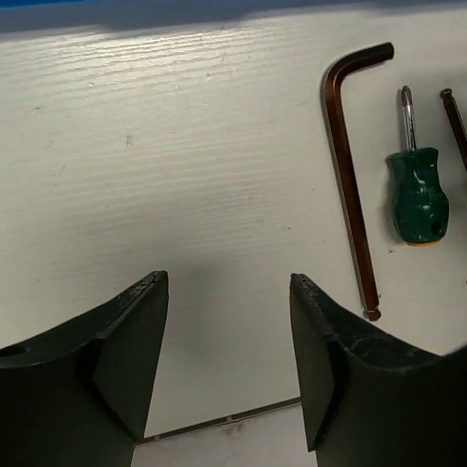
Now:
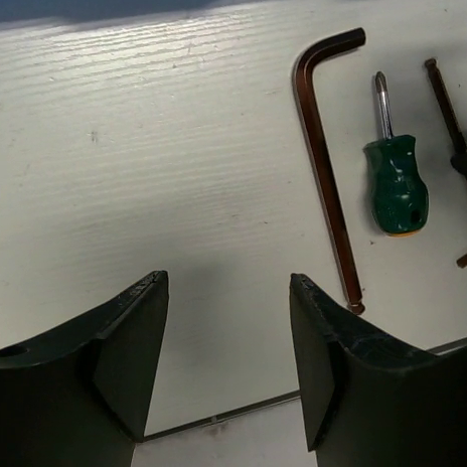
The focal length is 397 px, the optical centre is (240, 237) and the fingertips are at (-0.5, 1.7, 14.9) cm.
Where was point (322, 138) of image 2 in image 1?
[347, 148]
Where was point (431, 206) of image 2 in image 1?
[450, 219]
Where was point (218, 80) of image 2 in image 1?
[250, 89]
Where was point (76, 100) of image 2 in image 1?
[113, 104]
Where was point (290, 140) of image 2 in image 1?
[316, 149]
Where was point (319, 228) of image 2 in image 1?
[340, 235]
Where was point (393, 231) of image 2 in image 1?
[412, 241]
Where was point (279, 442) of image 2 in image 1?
[294, 442]
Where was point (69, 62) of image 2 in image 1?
[109, 68]
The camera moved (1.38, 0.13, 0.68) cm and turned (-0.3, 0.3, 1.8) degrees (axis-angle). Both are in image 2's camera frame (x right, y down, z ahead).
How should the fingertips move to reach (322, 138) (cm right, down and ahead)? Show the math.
In image 1: (347, 148)
Lens distortion: small
Corrected for the turn = (347, 148) rotated by (0.3, -0.3, -1.8) degrees = (342, 143)
Shift in x = 342 − 322 = 20 px
Pixels from centre = 342 − 240 = 102 px
Depth = (focal length × move right − pixels from centre × move ahead) / shift = (397 × 1.38 − 102 × 0.68) / 20 = (547.86 − 69.36) / 20 = 478.5 / 20 = 23.9 cm
Right of the camera = (x − centre x) × depth / focal length = (322 − 240) × 23.9 / 397 = 4.9 cm
Down from the camera = (y − centre y) × depth / focal length = (138 − 237) × 23.9 / 397 = -6.0 cm
Offset = (right, down, depth) − fingertips = (4.9, -6.0, 23.9) − (-0.5, 1.7, 14.9) = (5.4, -7.7, 9.0) cm
Between the fingers? no
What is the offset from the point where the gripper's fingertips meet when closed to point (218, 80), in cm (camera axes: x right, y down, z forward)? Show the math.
In image 1: (250, 89)
Lens distortion: small
Corrected for the turn = (250, 89) rotated by (0.3, -0.3, -1.8) degrees = (243, 86)
Shift in x = 243 − 218 = 25 px
Pixels from centre = 243 − 240 = 3 px
Depth = (focal length × move right − pixels from centre × move ahead) / shift = (397 × 1.38 − 3 × 0.68) / 25 = (547.86 − 2.04) / 25 = 545.82 / 25 = 21.8 cm
Right of the camera = (x − centre x) × depth / focal length = (218 − 240) × 21.8 / 397 = -1.2 cm
Down from the camera = (y − centre y) × depth / focal length = (80 − 237) × 21.8 / 397 = -8.6 cm
Offset = (right, down, depth) − fingertips = (-1.2, -8.6, 21.8) − (-0.5, 1.7, 14.9) = (-0.7, -10.3, 6.9) cm
Between the fingers? no
